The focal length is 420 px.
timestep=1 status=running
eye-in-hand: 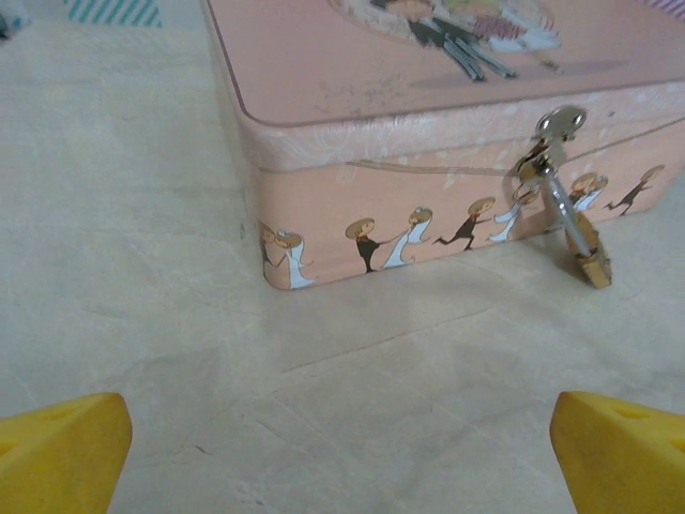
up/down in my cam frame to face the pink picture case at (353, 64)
up
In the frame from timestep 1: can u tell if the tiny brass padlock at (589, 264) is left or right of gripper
right
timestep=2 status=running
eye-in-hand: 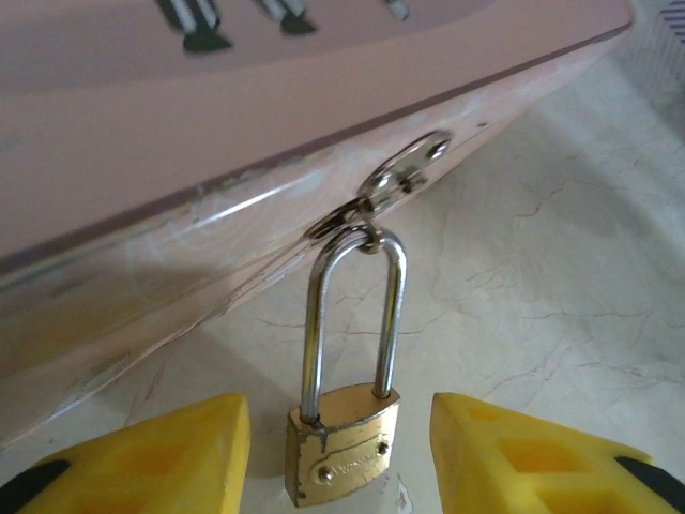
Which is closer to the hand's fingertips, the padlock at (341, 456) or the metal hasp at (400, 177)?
padlock
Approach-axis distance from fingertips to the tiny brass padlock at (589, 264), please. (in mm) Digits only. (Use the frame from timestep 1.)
103
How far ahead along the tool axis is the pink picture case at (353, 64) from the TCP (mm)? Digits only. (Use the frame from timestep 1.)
114
